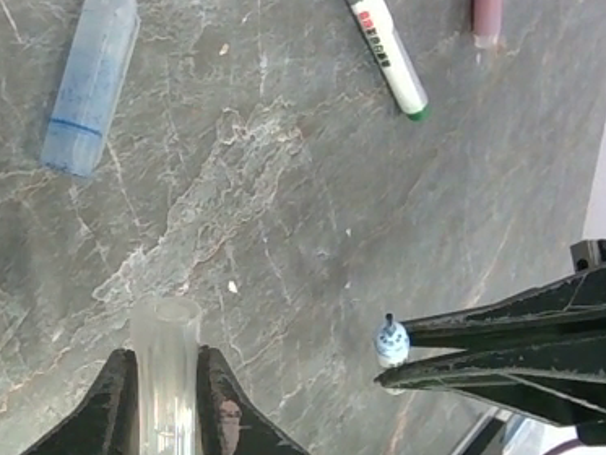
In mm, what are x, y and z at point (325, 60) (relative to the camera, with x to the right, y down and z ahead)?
(6, -55, 244)

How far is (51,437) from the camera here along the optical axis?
0.09 m

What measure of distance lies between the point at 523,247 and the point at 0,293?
0.41 meters

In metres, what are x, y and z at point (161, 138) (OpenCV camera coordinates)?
(-0.038, -0.024, 0.185)

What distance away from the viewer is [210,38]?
193mm

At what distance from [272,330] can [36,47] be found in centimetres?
14.0

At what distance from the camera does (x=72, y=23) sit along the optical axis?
0.501 ft

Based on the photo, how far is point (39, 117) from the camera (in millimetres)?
151

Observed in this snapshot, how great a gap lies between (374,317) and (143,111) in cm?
18.1

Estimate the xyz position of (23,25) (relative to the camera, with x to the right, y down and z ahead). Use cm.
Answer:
(-5.8, -4.3, 14.2)

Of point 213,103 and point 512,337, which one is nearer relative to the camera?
point 213,103

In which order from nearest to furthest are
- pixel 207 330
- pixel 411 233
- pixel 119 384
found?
pixel 119 384, pixel 207 330, pixel 411 233

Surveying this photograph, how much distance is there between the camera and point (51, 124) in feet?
0.49

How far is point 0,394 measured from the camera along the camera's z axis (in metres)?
0.16

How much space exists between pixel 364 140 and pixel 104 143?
0.14m

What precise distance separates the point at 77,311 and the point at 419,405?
27.7 cm

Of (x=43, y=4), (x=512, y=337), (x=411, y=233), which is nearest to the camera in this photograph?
(x=43, y=4)

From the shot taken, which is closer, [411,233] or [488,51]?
[411,233]

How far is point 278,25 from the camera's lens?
217mm

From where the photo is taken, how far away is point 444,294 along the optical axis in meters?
0.40

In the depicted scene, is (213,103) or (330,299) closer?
(213,103)

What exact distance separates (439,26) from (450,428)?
270mm

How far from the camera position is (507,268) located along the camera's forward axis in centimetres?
48.2
